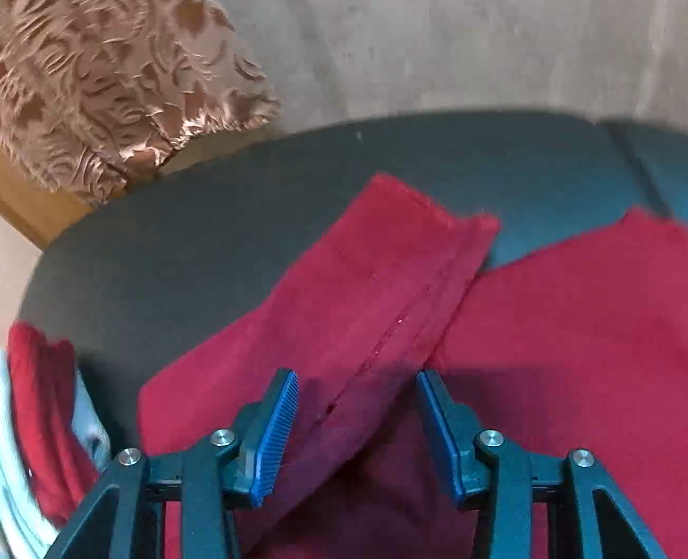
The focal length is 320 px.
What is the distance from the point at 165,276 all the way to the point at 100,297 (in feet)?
0.33

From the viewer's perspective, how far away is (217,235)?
9.61 inches

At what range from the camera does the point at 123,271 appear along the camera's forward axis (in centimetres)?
26.3

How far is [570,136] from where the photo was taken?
203mm

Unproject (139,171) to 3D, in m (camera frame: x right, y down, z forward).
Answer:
(-0.290, -0.153, 0.376)

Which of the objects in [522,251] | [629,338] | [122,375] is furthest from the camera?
[122,375]

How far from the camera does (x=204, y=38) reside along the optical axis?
0.734 feet

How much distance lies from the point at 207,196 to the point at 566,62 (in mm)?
486

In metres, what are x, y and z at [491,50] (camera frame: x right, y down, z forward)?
(0.193, -0.308, 0.320)

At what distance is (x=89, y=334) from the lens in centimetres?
23.9

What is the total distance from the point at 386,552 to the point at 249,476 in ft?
0.29

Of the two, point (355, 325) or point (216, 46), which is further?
point (216, 46)

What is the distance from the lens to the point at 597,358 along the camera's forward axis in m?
0.12

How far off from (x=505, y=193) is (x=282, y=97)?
15.69 inches

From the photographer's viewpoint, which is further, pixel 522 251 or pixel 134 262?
pixel 134 262

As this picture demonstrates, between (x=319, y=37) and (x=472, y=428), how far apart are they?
46.6 cm

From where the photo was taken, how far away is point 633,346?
120 millimetres

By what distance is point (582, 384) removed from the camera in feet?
0.39

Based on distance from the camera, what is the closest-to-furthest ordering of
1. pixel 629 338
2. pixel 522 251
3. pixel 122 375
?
pixel 629 338
pixel 522 251
pixel 122 375

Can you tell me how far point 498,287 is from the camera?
15.8 centimetres

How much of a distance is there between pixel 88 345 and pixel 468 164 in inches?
14.30

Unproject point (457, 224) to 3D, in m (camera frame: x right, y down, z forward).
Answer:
(0.064, -0.031, 0.173)

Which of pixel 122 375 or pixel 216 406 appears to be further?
pixel 122 375
